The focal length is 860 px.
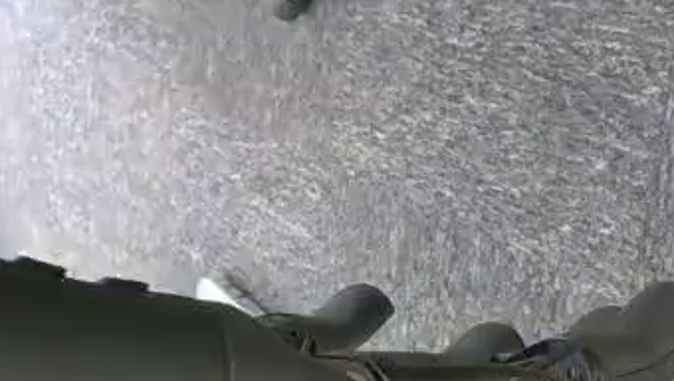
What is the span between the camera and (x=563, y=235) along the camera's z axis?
0.94m

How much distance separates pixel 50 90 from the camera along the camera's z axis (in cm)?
213.6

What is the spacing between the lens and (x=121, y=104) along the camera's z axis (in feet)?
6.01

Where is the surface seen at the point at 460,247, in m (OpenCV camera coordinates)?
(0.159, 0.072, 1.072)

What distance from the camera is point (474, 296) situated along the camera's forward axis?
1.06 meters

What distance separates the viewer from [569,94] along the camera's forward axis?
91.1cm

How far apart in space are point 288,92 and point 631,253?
65.0cm

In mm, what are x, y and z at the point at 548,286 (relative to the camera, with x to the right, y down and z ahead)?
(244, 111, 960)

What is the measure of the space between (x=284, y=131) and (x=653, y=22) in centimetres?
67.3

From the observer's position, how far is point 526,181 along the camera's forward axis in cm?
97.5

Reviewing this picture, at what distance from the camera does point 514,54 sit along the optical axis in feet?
3.18

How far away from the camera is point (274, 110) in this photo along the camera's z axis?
1388 mm

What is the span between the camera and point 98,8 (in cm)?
187.7

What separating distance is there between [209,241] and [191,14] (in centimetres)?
39.8

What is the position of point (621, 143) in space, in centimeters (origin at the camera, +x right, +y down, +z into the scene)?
(29.6, -4.9, 86.2)
